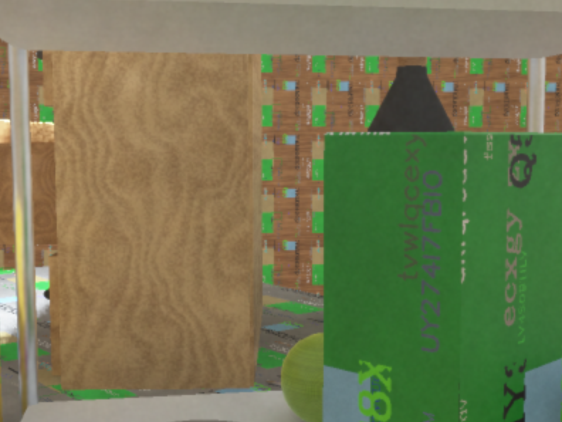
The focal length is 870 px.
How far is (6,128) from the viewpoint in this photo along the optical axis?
0.809 meters

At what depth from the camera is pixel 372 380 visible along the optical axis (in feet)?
0.978

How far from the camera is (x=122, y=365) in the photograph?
77.8cm

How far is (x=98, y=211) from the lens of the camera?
76.6 cm

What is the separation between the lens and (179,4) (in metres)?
0.437

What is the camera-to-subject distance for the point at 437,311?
0.909 feet

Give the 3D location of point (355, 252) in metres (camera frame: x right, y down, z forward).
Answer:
(0.026, 0.014, 0.300)

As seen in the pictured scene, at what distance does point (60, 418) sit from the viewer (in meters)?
0.648

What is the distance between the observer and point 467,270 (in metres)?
0.272

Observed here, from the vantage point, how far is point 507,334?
0.292m

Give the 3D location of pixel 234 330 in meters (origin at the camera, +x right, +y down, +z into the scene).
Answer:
(-0.041, 0.106, 0.775)
